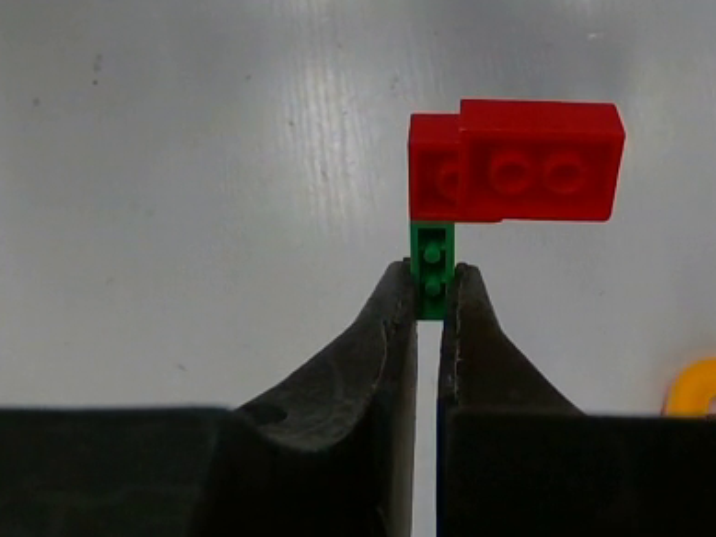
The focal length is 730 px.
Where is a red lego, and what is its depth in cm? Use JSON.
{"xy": [507, 159], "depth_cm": 10.4}
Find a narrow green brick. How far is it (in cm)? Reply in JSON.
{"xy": [433, 239], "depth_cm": 13.1}
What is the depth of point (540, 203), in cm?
10.9
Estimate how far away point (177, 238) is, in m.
0.365
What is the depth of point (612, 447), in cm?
3.3
